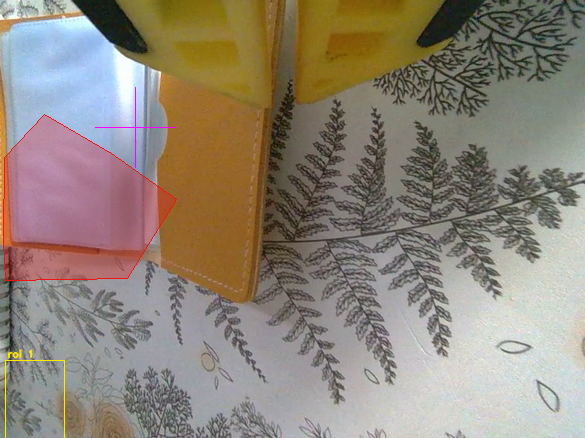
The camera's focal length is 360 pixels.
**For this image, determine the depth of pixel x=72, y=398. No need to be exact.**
It's about 201 millimeters away.

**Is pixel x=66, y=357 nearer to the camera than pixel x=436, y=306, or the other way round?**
Pixel x=436, y=306.

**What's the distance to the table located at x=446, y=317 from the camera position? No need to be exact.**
93 millimeters or so.

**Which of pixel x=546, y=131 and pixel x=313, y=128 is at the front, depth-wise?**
pixel x=546, y=131

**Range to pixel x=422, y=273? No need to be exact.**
I'd estimate 95 millimeters.

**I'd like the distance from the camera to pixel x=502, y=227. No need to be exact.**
Close to 85 millimeters.

